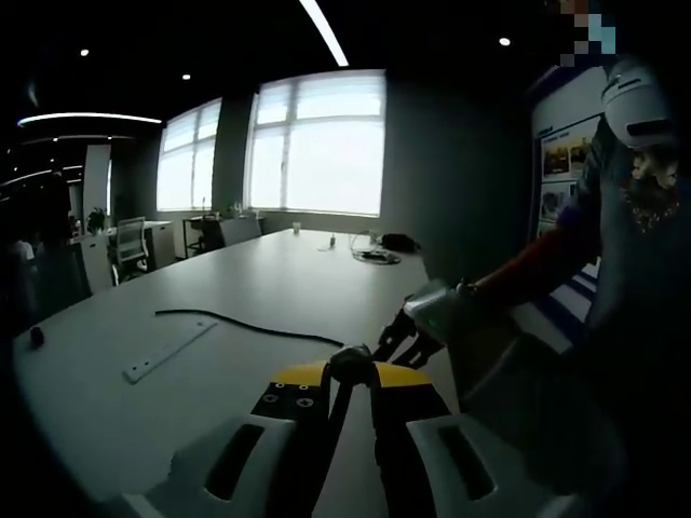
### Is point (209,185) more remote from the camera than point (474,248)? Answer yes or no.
yes

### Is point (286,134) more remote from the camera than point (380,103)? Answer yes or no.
yes

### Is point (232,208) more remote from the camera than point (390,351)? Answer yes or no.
yes

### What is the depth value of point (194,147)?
3.07 m

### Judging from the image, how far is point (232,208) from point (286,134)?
1.31 m

